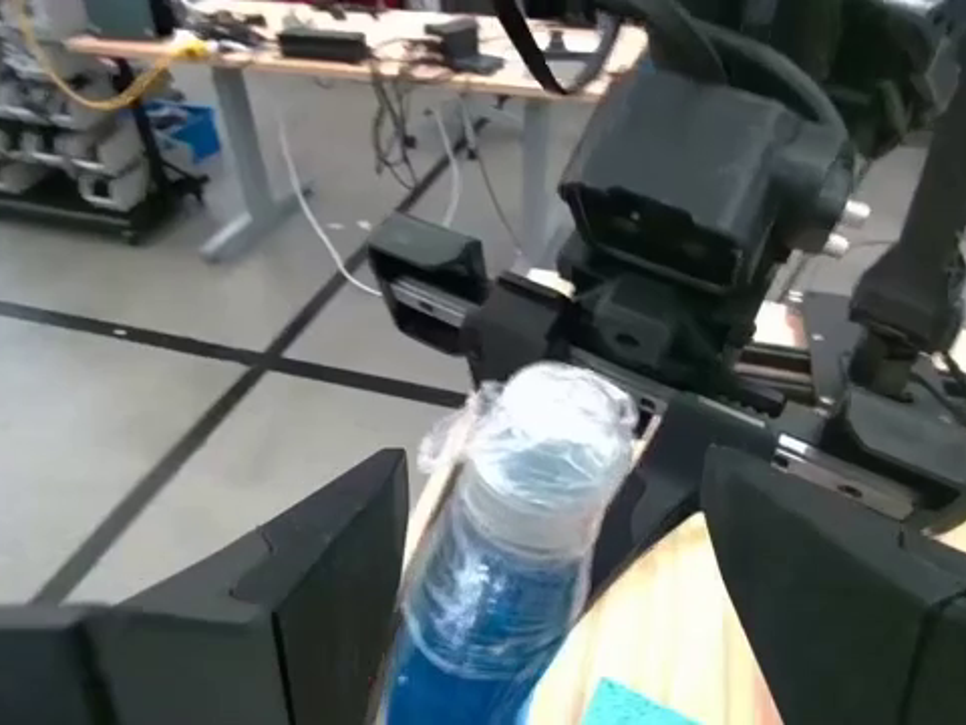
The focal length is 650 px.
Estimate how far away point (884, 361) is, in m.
0.627
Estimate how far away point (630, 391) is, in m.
0.197
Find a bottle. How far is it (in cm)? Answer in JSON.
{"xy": [494, 597], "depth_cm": 13.5}
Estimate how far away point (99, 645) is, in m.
0.037
